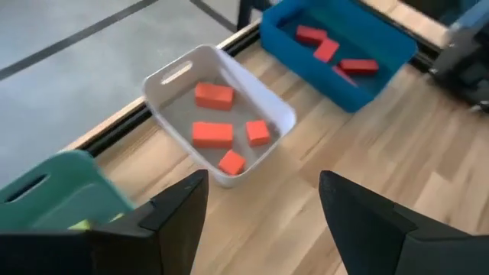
**Question:** Please identify which of the small deep red cube at (354, 66) and the white bin is nearest the camera.
**Answer:** the white bin

**Question:** Do you know how wide the white bin is, in centimetres?
**Answer:** 20.1 cm

